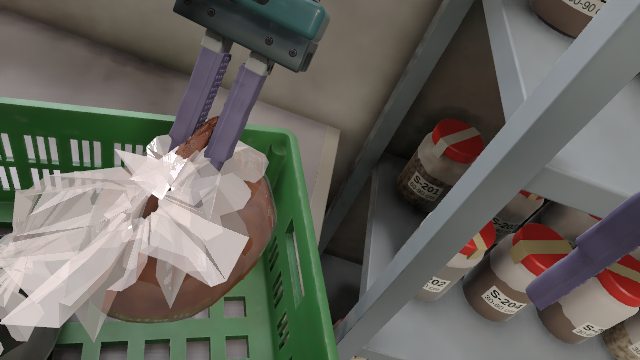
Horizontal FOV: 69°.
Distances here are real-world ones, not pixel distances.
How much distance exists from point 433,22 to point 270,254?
1.261 ft

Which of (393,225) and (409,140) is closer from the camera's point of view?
(393,225)

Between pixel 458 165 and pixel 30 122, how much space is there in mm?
542

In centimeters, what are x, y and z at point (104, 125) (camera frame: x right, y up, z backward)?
(-22.2, 5.6, -48.1)

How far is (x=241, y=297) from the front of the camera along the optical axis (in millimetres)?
565

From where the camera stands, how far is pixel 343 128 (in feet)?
2.74

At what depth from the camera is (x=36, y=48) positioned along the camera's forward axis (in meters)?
0.73

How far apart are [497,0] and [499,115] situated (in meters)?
0.28

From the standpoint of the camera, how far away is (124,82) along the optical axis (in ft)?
2.45

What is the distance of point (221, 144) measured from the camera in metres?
0.30

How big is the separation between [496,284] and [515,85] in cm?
31.5

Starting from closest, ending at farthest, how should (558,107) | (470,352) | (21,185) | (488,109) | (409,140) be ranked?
(558,107) → (21,185) → (470,352) → (488,109) → (409,140)

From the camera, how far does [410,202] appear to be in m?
0.76

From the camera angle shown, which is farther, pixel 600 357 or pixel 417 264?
pixel 600 357

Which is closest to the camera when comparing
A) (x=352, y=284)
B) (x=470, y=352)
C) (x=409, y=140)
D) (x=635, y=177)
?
(x=635, y=177)

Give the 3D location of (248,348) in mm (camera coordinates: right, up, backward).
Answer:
(-81, -191, -528)

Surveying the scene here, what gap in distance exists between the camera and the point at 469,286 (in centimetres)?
67.2

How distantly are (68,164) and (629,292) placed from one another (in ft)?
2.27

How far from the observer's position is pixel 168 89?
76.7 centimetres

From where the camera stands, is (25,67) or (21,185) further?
(25,67)

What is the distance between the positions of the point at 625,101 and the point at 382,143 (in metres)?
0.39

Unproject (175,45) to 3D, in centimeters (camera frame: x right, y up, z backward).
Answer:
(-23.7, 22.0, -76.4)

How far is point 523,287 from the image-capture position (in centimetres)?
59.8
